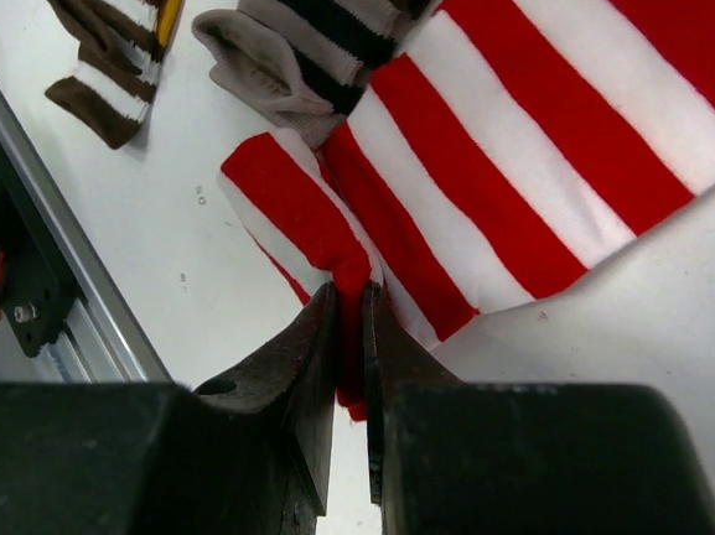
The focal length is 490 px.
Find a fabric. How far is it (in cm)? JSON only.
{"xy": [570, 98], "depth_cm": 12.3}
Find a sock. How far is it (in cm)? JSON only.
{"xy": [124, 17], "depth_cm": 22.3}
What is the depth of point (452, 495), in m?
0.029
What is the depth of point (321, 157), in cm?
15.7
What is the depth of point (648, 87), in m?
0.115
